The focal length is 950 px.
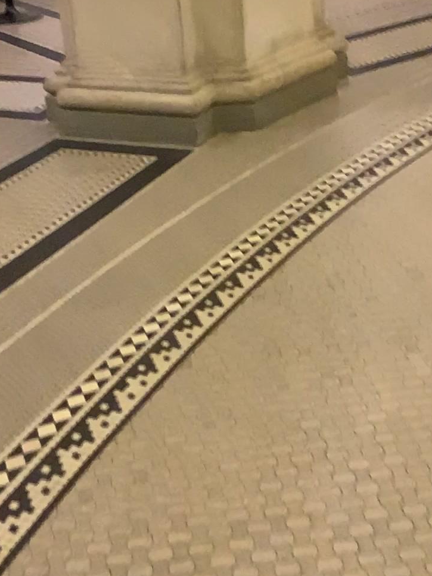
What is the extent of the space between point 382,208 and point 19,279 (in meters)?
1.23

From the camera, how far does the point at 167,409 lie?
2.29 meters

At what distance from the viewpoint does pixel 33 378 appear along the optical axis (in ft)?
8.04

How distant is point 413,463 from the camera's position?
6.68 feet

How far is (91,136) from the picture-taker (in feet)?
13.4

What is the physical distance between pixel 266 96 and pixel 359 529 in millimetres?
2732

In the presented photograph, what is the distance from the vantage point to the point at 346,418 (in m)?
2.20

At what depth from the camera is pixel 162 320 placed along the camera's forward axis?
8.72 feet

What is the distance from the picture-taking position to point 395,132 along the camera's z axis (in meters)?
3.87

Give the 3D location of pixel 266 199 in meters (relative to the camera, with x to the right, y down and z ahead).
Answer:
(0.18, -0.31, 3.33)

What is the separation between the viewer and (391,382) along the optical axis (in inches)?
90.9

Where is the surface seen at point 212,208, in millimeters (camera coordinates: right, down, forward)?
(-13, -278, 3303)

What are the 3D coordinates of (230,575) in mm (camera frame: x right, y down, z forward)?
(26, 530, 1799)

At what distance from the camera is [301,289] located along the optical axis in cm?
276
